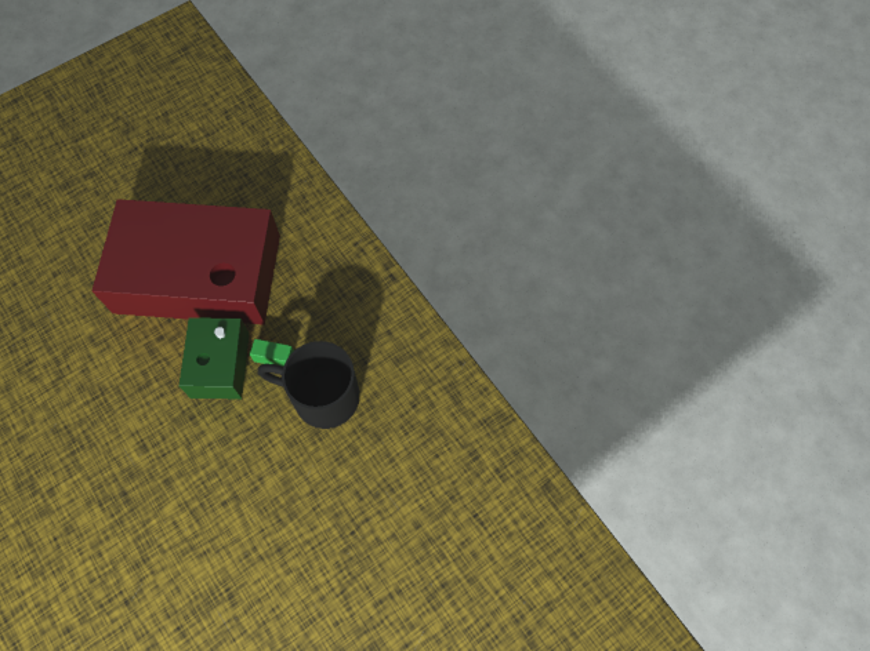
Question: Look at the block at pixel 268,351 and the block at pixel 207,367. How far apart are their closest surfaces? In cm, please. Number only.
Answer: 1

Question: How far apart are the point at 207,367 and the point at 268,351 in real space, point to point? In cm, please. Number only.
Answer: 7

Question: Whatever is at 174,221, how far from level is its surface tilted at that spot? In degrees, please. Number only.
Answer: 0

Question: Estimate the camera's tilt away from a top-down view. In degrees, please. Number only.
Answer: 23

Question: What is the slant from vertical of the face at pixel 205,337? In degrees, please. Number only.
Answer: 90

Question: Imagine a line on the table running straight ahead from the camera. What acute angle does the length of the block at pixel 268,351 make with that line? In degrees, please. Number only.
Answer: 80

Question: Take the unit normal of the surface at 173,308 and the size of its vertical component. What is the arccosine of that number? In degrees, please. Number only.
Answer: 90

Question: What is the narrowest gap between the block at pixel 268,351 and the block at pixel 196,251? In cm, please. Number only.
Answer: 3

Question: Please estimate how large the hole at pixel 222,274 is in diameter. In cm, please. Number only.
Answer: 3

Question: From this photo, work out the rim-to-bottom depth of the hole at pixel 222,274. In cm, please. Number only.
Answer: 2

